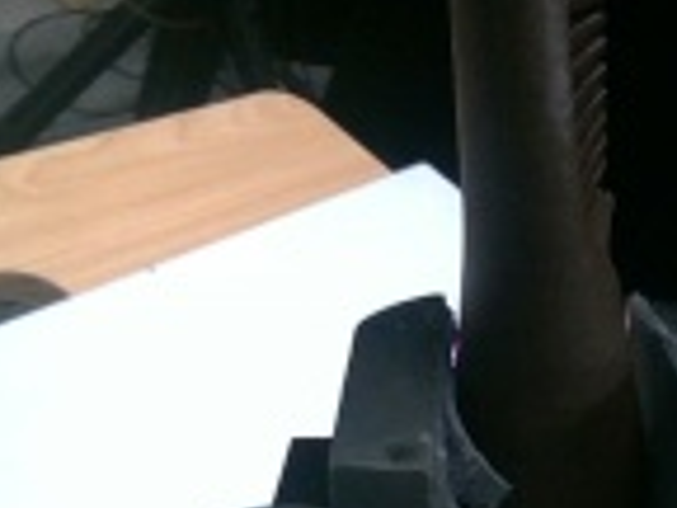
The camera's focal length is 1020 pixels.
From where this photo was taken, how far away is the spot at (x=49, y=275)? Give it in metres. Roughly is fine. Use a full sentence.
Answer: The spot at (x=49, y=275) lies at roughly 0.45 meters from the camera.
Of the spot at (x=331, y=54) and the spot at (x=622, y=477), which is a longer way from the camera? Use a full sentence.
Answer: Comparing the spot at (x=331, y=54) with the spot at (x=622, y=477), the object at greater depth is the spot at (x=331, y=54).
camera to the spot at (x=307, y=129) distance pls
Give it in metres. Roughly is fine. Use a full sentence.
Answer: The camera sees the spot at (x=307, y=129) at a depth of 0.60 meters.
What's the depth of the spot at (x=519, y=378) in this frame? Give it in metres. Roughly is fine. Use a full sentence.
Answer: The spot at (x=519, y=378) has a depth from the camera of 0.09 meters.
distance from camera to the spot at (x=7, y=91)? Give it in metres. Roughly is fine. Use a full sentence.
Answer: Judging by eye, the spot at (x=7, y=91) is 1.66 meters from the camera.
